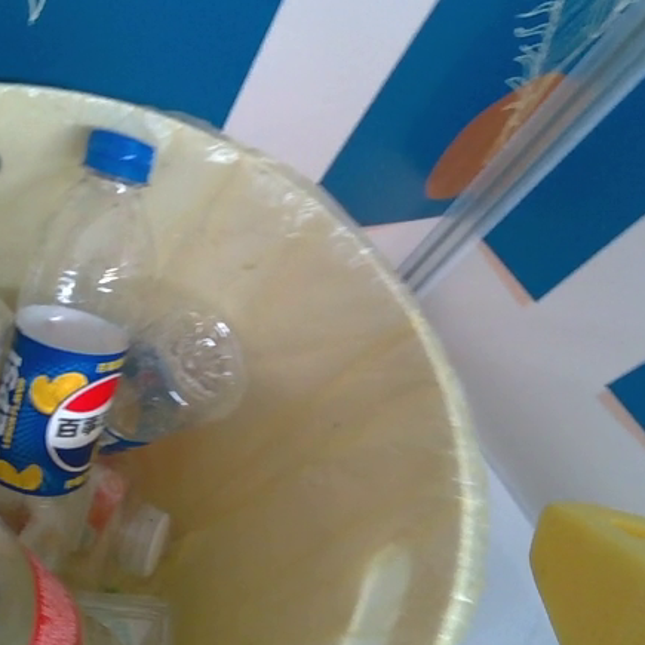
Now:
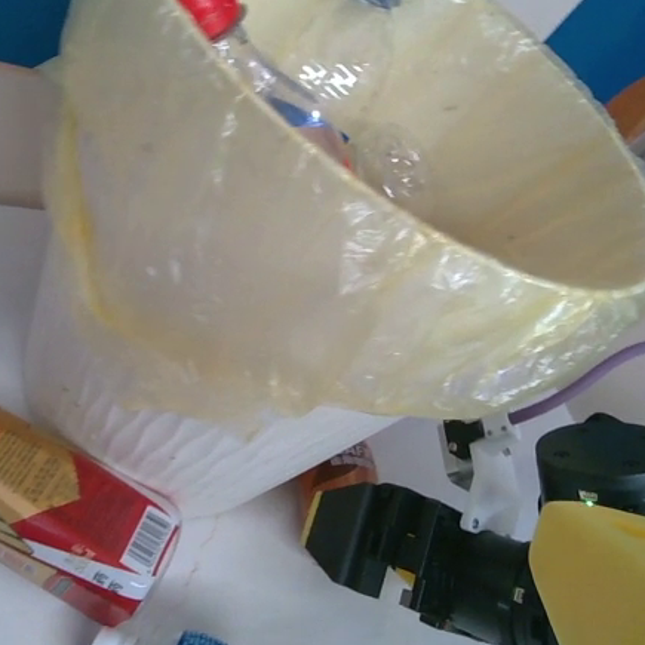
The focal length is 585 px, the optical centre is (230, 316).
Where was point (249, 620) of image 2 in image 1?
out of view
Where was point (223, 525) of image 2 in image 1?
out of view
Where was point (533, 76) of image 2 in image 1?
[324, 242]
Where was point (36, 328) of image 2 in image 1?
out of view
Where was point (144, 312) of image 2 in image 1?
out of view
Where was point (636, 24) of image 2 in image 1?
[462, 70]
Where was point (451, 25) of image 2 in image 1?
[224, 185]
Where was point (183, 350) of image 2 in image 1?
out of view
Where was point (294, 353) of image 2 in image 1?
out of view
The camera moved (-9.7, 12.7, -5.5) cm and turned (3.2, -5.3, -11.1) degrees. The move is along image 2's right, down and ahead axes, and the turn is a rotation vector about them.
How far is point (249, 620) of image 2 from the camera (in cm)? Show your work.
In image 1: out of view, so can't triangulate
Estimated depth ≈ 37.7 cm
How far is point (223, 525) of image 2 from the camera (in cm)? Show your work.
In image 1: out of view, so can't triangulate
Estimated depth ≈ 40.6 cm
